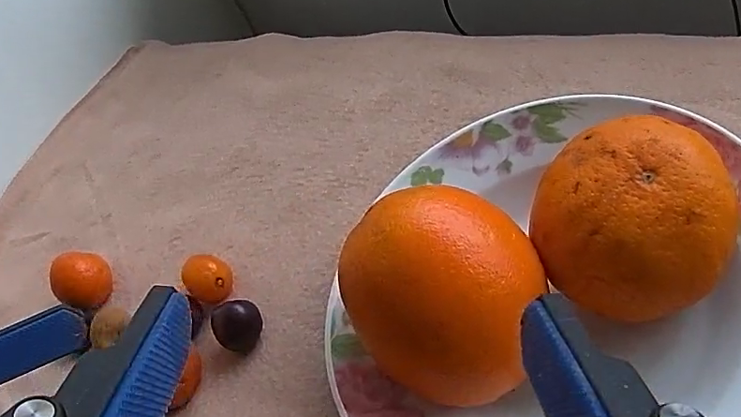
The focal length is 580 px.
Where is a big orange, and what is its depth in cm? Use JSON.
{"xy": [437, 275], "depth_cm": 16.0}
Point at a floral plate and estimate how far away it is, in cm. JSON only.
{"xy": [733, 355], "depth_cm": 15.2}
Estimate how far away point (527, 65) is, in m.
0.308
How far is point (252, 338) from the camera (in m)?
0.245
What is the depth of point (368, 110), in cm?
33.1
